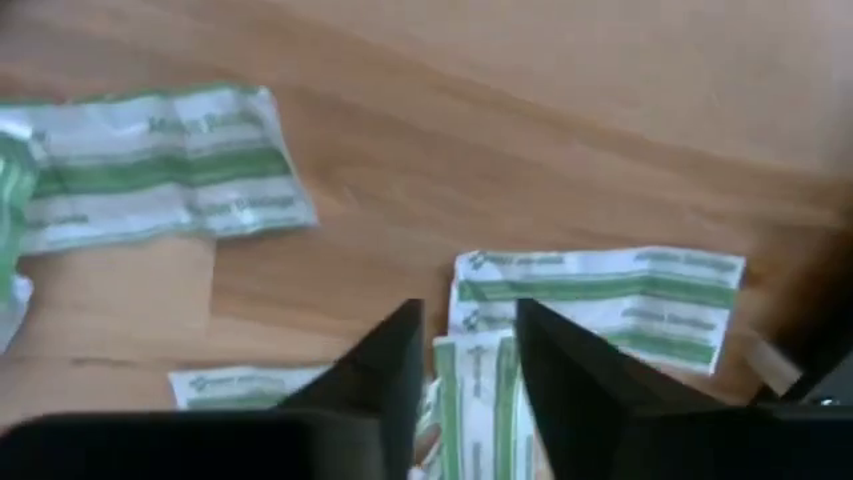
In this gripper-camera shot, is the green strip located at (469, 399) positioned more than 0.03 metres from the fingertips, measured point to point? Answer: yes
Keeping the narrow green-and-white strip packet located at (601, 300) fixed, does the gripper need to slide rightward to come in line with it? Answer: yes
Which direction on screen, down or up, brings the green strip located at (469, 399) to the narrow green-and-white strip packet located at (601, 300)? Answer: up
